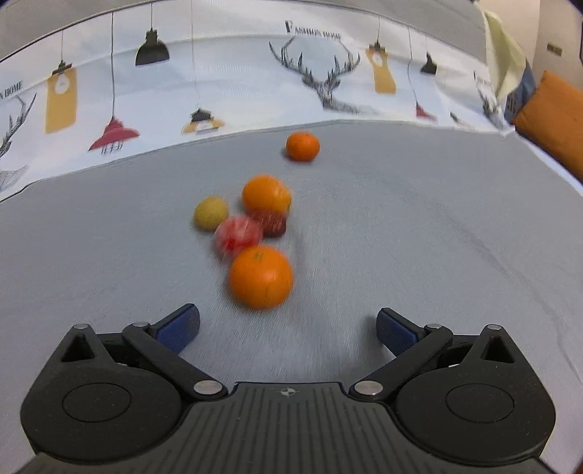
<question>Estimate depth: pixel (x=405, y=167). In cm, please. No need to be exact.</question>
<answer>I'd say 30 cm.</answer>
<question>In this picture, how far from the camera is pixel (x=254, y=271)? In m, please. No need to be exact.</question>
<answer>It's roughly 0.14 m from the lens.</answer>
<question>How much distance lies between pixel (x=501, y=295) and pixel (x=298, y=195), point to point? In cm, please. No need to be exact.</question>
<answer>19 cm</answer>
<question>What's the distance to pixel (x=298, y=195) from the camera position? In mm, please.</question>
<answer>It's 235 mm away.</answer>
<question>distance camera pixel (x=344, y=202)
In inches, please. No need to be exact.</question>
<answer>Roughly 9 in from the viewpoint.</answer>
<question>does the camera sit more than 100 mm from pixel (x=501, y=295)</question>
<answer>Yes</answer>
